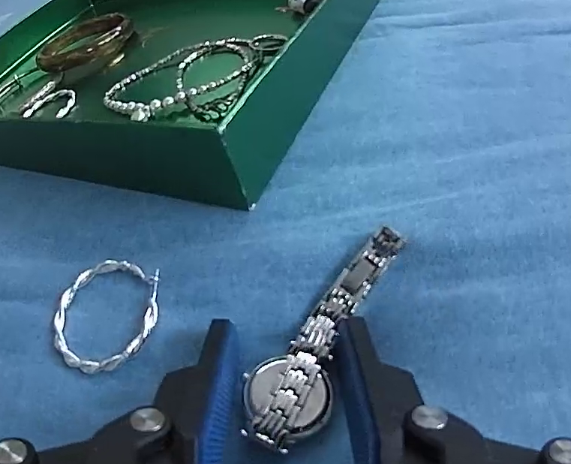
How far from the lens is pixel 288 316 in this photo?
0.126m

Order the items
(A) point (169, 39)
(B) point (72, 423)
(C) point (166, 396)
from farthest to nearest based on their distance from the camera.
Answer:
(A) point (169, 39), (B) point (72, 423), (C) point (166, 396)

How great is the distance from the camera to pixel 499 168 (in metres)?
0.142

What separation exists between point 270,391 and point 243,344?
19 millimetres

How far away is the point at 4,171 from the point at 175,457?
0.685 feet

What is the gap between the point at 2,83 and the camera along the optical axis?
315 mm

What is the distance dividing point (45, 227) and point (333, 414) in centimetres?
13.9

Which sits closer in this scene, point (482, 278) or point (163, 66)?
point (482, 278)

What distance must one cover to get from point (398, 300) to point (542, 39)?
16.3 centimetres

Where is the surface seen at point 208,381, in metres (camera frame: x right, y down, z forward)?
(-0.016, 0.031, 0.092)

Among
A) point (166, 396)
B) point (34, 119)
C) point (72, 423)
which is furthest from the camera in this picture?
point (34, 119)

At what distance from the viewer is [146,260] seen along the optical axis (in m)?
0.150

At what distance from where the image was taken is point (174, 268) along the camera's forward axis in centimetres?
14.6

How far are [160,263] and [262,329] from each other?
4.5 cm

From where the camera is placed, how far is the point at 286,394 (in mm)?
106

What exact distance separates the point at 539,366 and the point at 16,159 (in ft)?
0.779

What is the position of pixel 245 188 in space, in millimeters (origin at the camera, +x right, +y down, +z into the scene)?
(-13, -14, 148)

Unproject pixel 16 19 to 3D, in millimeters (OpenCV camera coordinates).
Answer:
(-355, -273, 483)

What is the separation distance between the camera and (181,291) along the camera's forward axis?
0.139 m

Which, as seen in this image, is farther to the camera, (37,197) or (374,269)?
(37,197)

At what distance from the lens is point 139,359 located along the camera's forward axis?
0.126m

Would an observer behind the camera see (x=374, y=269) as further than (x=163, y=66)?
No

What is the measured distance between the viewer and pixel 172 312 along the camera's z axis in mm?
134
